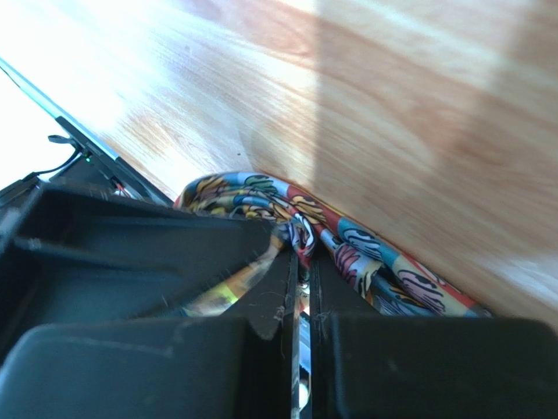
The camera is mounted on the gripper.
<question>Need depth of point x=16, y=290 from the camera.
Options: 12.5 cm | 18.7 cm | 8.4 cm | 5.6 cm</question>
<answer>12.5 cm</answer>
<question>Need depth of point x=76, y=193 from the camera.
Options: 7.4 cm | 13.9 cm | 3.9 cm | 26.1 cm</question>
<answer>13.9 cm</answer>
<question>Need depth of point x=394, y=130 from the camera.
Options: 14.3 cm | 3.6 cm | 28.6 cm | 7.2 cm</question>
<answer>7.2 cm</answer>
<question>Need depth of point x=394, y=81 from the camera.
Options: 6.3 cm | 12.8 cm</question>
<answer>6.3 cm</answer>
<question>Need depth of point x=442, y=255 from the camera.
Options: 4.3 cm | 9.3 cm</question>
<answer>9.3 cm</answer>
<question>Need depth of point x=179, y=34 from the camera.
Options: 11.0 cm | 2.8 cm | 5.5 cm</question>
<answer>11.0 cm</answer>
